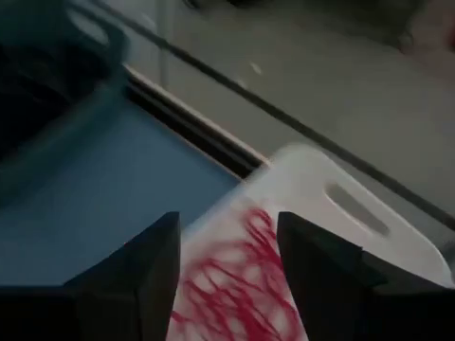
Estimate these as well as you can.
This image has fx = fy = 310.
Left or right: where is the white rectangular plastic basket located at (x=372, y=213) relative to the jaws?
=> Right.
Tell the distance of the fingers tips to the teal-blue plastic basket located at (x=11, y=175). Measure in millimeters.
=> Approx. 201 mm.
Robot, how far forward along the tool axis is the white rectangular plastic basket located at (x=372, y=213) from your fingertips, in millimeters?
=> Approx. 110 mm.
